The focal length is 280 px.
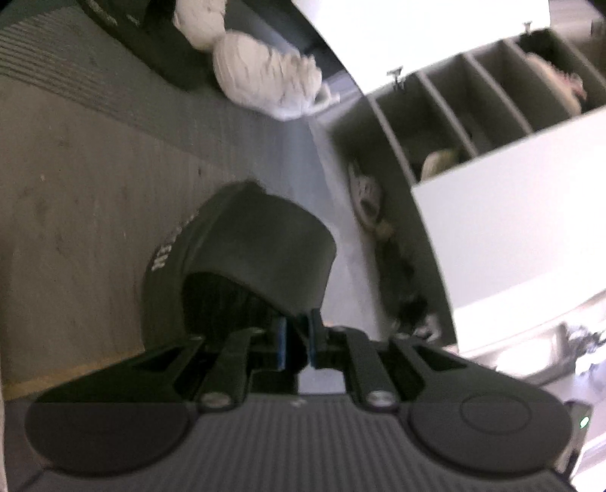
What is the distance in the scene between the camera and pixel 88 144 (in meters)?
0.172

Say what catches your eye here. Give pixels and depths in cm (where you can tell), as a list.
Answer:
- white shoe cabinet [492, 212]: 51.6 cm
- carried black slide [249, 257]

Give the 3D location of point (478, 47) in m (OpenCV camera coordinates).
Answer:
(0.572, -0.661, 0.611)

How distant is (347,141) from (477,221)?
60.8 cm

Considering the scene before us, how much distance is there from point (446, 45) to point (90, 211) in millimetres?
962

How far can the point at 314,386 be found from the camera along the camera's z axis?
12.45 inches

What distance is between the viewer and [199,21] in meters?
0.321

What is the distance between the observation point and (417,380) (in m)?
0.068

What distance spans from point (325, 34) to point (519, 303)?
798mm

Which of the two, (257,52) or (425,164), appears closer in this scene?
(257,52)

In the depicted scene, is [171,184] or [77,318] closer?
[77,318]

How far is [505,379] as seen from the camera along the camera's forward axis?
0.057 m

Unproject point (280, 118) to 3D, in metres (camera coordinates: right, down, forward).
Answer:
(-0.054, -0.277, 0.554)

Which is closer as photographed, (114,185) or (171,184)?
(114,185)

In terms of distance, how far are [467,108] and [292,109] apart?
30.17 inches

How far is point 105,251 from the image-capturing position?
167 mm

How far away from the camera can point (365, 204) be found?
83.9cm

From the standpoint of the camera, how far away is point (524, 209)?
47.2 cm
